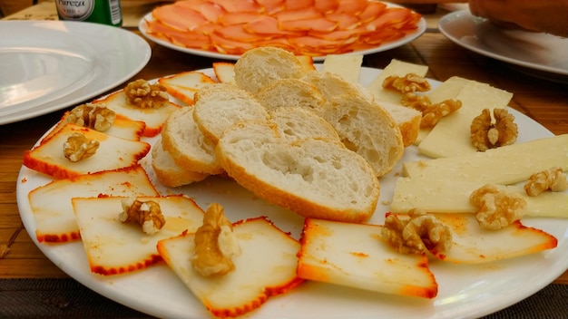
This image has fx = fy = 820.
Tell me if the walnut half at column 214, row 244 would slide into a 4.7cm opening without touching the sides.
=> Yes.
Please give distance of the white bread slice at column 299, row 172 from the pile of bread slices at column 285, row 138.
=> Straight line: 2.4cm.
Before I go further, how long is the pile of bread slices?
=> It measures roughly 13.3cm.
